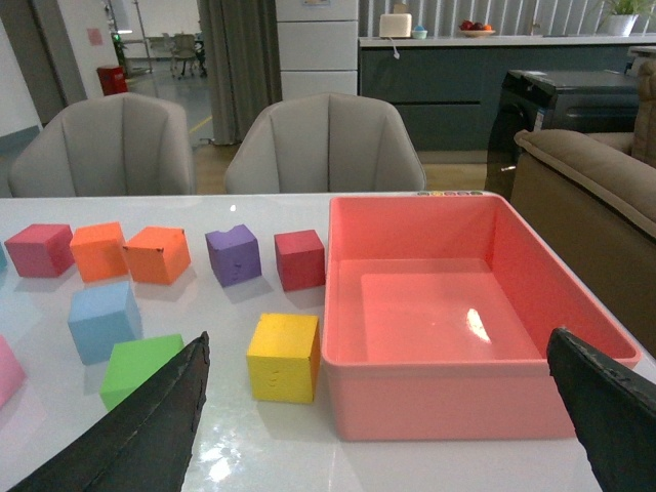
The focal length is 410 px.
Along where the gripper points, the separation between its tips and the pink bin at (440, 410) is 0.149 metres.
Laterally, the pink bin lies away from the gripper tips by 0.084 metres to the right.
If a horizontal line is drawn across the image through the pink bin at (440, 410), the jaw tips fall above it.
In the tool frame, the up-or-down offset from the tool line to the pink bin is 0.213 metres down.
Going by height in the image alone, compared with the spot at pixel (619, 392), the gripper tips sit higher.
